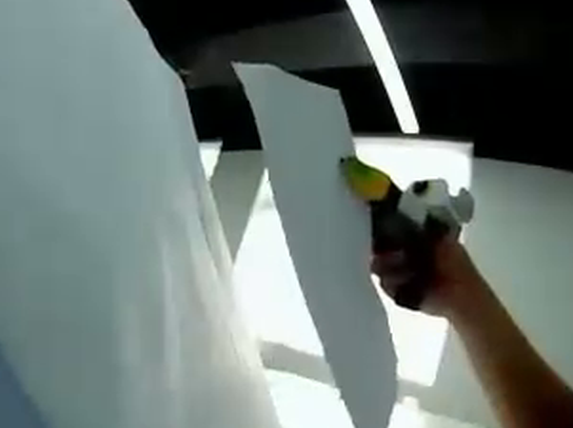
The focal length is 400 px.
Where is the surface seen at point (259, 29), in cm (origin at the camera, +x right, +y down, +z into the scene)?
(-18.6, -143.4, 285.2)

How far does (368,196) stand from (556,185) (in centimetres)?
286.5

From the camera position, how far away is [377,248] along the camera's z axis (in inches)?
16.54

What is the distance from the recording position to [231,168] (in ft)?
12.735

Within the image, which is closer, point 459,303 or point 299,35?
point 459,303

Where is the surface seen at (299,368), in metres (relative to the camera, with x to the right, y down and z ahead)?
(0.103, 1.113, 2.768)

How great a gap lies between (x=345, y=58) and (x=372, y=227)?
2794 millimetres

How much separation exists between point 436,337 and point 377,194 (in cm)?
238.7

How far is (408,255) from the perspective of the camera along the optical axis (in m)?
0.409

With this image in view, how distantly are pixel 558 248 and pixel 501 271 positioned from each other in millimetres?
470

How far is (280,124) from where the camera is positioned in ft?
1.040

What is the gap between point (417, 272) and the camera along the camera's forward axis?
1.338 ft

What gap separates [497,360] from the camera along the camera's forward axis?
38.1cm

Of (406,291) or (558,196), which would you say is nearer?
(406,291)

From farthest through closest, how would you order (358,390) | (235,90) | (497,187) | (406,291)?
(235,90) > (497,187) > (406,291) > (358,390)

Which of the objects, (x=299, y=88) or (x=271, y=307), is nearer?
(x=299, y=88)

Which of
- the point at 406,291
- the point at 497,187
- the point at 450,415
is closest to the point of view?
the point at 406,291

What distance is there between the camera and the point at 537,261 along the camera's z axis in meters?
2.338

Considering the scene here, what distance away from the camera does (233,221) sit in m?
3.567

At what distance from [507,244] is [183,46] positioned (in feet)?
9.735

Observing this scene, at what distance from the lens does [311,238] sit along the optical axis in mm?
328

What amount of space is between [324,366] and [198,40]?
275.7 centimetres

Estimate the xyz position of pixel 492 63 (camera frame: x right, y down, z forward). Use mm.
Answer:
(1392, -1111, 2388)
